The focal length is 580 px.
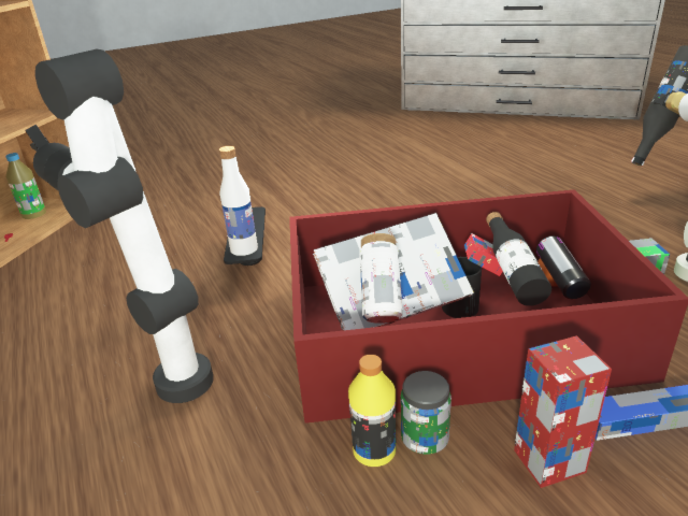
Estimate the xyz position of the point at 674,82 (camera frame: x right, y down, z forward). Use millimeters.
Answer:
(819, -435, 1433)

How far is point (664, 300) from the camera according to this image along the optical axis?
2.873 ft

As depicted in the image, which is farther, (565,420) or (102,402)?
(102,402)

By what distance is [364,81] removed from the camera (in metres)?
2.70

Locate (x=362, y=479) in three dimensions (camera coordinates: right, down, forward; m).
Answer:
(0.027, 0.320, 0.835)

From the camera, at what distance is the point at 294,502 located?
0.81m

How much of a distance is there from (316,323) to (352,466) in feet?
1.15

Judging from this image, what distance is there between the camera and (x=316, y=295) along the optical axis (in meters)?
1.23

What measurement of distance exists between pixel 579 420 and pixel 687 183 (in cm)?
113.2

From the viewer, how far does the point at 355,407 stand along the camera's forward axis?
805 mm

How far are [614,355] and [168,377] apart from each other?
0.73m

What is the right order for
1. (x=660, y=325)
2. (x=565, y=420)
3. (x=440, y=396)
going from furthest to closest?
(x=660, y=325), (x=440, y=396), (x=565, y=420)

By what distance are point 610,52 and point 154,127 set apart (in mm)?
1692

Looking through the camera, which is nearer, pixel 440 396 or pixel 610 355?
pixel 440 396

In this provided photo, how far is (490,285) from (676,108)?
64.6 cm

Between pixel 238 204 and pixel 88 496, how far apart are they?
592mm

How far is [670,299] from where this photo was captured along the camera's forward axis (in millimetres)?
877

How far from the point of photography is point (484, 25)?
2038 millimetres

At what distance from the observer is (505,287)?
121.6 cm

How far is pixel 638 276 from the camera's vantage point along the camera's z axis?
3.236 ft

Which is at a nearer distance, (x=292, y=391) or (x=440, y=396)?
(x=440, y=396)

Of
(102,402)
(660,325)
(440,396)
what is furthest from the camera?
(102,402)

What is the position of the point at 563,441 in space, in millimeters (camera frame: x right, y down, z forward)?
(291, 243, 766)
